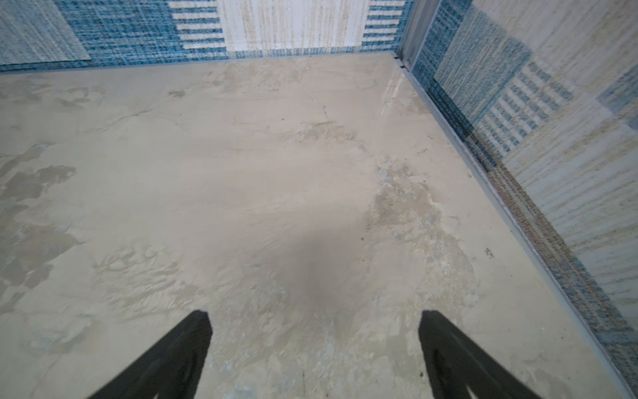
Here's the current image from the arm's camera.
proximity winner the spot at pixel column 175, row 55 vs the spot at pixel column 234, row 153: spot at pixel column 234, row 153
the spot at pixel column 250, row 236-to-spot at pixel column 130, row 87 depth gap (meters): 0.095
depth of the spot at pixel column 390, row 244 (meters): 0.238
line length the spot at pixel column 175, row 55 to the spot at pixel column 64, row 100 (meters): 0.168
